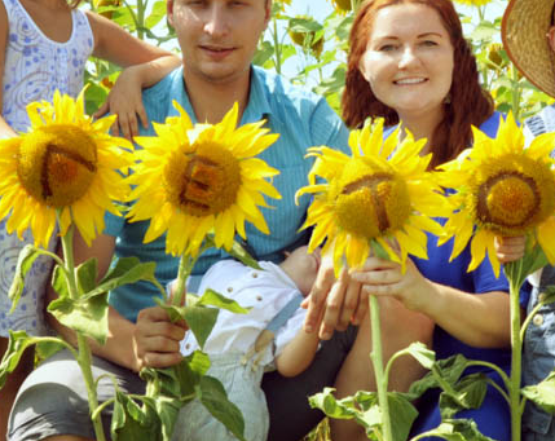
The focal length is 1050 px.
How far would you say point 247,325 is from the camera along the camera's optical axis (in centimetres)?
247

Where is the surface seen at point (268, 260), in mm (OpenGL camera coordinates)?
(-23, -109, -2888)

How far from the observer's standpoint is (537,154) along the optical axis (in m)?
2.08

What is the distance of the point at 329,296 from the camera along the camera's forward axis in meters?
2.31

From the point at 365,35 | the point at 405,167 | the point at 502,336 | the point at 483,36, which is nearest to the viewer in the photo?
the point at 405,167

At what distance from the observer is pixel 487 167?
2097 millimetres

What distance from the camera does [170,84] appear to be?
2980mm

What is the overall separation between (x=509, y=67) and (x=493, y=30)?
20.5 inches

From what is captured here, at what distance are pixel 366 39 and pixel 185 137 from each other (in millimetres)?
1041

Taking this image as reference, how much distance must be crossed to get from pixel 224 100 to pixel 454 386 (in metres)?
1.12

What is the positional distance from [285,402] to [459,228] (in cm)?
88

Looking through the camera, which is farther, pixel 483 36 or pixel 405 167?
pixel 483 36

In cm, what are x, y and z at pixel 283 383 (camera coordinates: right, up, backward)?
(2, -43, -277)

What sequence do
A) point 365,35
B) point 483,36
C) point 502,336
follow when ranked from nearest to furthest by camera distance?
point 502,336, point 365,35, point 483,36

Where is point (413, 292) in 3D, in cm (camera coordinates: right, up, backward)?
(29, -15, -220)

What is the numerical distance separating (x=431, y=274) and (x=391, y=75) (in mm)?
548

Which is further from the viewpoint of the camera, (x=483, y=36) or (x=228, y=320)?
(x=483, y=36)

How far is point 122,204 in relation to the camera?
2.42 metres

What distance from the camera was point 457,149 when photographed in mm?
2947

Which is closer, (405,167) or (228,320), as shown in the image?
(405,167)

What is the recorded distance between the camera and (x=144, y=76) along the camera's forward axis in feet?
9.79

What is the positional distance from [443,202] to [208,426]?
0.78 m

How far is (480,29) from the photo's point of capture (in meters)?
3.67
